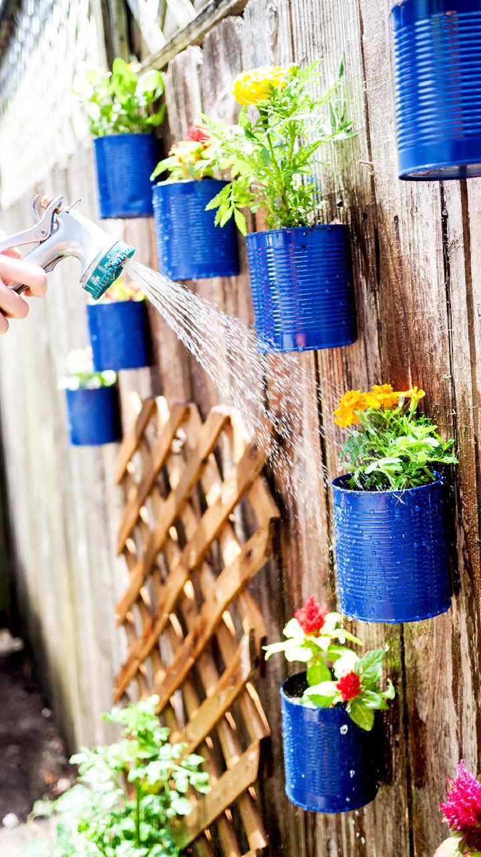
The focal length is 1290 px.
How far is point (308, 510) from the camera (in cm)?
132.9
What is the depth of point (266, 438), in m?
1.39
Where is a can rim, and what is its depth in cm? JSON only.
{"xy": [387, 491], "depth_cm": 105.2}
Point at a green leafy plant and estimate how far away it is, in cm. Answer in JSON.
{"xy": [277, 145], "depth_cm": 114.3}
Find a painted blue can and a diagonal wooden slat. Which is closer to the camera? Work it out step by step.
Painted blue can: pixel (392, 552), depth ≈ 105.5 cm
Diagonal wooden slat: pixel (215, 611), depth ≈ 150.2 cm
Depths: 105.5 < 150.2
Closer to the camera: painted blue can
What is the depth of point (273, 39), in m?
1.29
